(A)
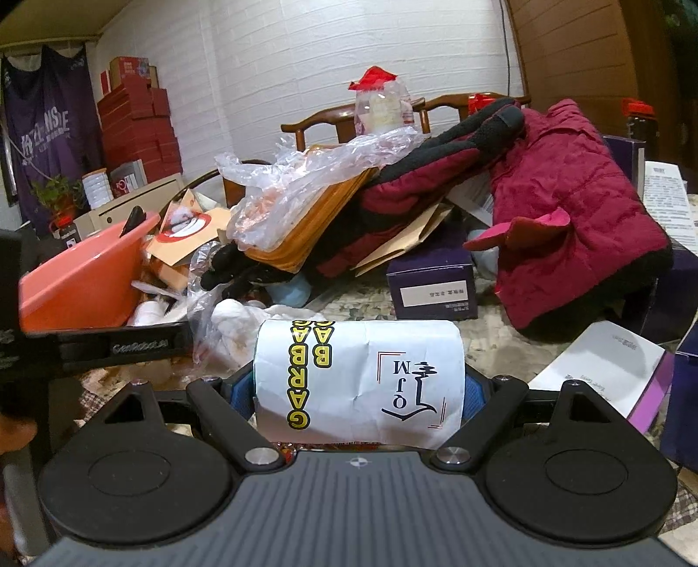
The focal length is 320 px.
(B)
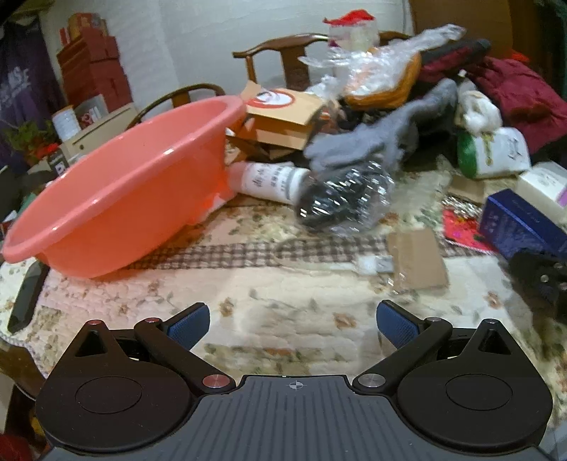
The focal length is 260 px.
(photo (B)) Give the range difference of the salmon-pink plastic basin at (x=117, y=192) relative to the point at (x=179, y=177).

-6.2 cm

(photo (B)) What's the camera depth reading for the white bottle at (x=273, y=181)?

25.6 cm

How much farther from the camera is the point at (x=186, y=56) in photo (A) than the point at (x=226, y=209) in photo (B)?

97.5 cm

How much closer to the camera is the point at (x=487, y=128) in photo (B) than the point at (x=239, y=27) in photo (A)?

95.3 cm

